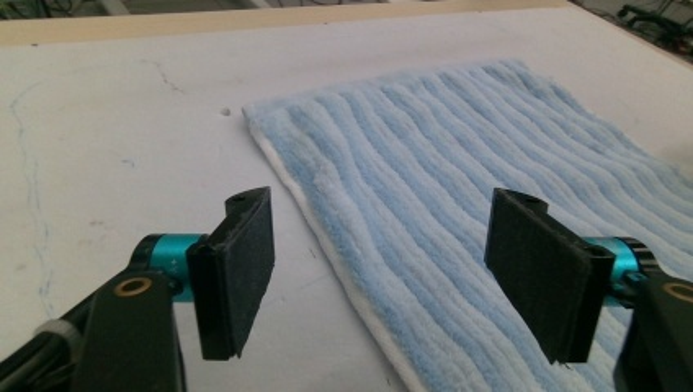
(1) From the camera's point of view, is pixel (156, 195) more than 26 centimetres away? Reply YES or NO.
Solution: NO.
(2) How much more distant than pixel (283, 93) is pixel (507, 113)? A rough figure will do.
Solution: 4 centimetres.
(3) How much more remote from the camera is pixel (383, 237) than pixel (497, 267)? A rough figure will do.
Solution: 7 centimetres.
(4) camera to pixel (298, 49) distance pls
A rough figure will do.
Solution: 27 centimetres.
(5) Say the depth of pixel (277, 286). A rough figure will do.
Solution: 14 centimetres.
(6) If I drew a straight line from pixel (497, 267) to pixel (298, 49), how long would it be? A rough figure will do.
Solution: 23 centimetres.
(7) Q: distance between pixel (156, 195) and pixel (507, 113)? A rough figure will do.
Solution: 24 centimetres.
